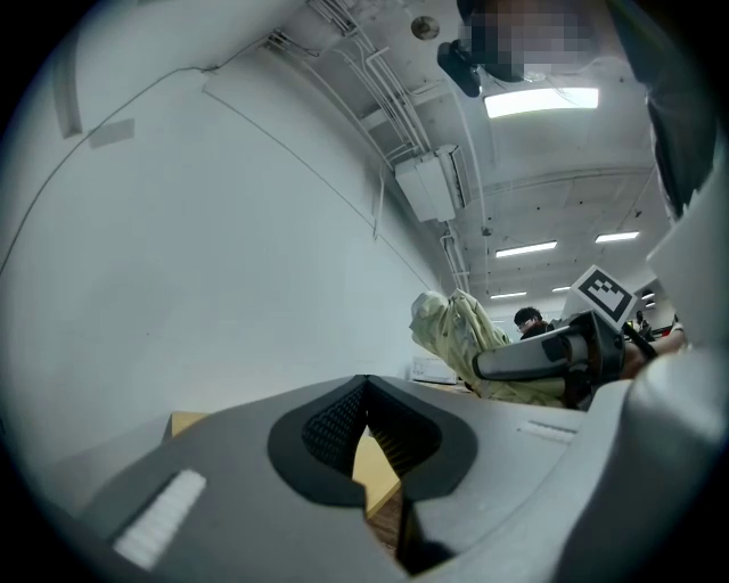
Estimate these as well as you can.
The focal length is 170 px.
### what is distance between pixel (420, 245) and pixel (414, 253)
Report lengths in metres. Just the number.
0.56

### How far back from the lens is pixel (414, 253)? Report lengths in metres. Just the number.
2.37

### checking depth order, the spot near (461, 342) or pixel (423, 376) nearer the camera?
spot near (461, 342)

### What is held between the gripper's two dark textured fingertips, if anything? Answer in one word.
Nothing

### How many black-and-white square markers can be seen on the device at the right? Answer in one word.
One

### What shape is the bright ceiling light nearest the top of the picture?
A long rectangle

